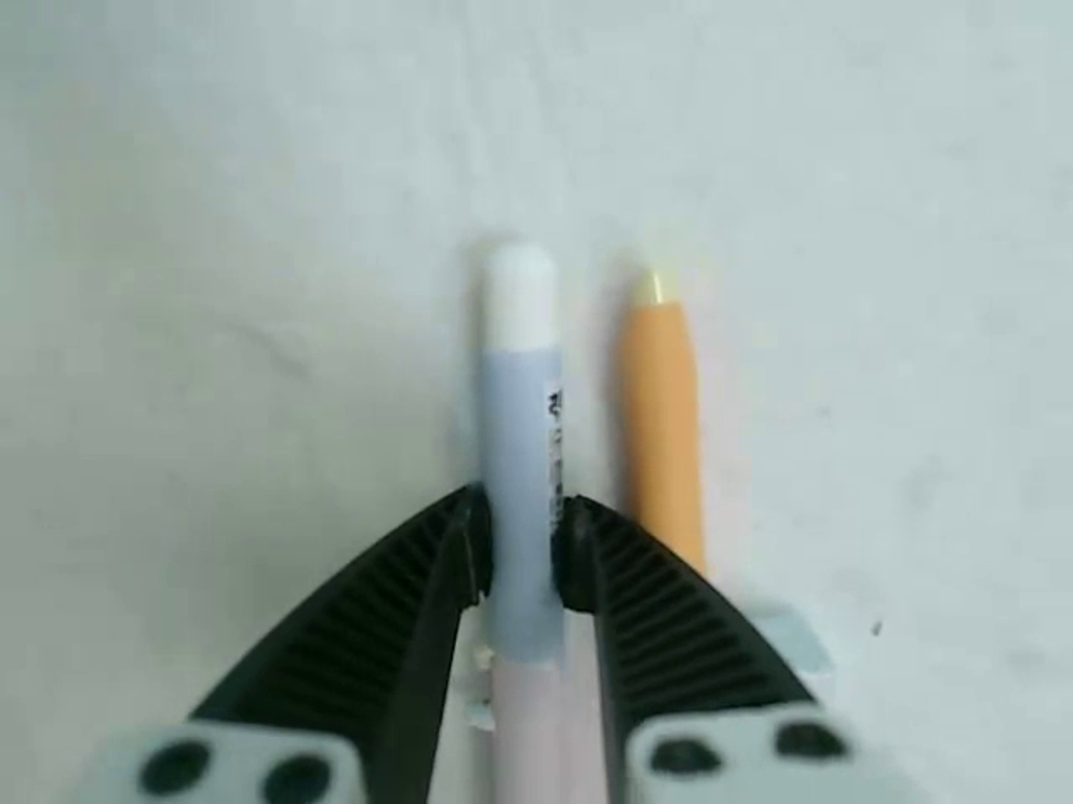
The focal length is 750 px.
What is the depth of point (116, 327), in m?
0.135
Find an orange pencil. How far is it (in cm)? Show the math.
Pixel: (664, 436)
Edges: (626, 426), (698, 421)
Apparent span = sqrt((698 - 626)^2 + (426 - 421)^2) = 72 px
True span: about 1.2 cm
Distance from the camera = focal length * true span / apparent span = 750 * 1.2 / 72 = 12.5 cm
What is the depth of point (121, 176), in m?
0.128
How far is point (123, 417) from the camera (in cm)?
13.9
